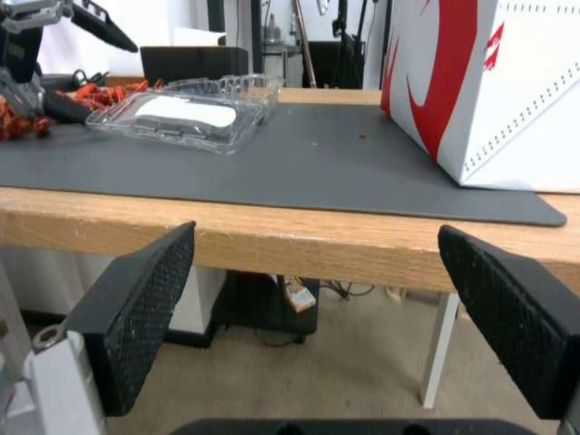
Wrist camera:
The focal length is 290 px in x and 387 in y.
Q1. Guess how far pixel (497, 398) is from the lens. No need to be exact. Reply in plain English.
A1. About 40 inches.

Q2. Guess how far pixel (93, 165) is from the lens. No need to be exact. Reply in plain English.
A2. About 11 inches.

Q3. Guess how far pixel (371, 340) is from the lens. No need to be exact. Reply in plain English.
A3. About 47 inches.

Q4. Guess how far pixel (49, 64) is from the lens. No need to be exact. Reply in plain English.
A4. About 34 inches.

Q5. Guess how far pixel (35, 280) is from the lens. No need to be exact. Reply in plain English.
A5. About 44 inches.

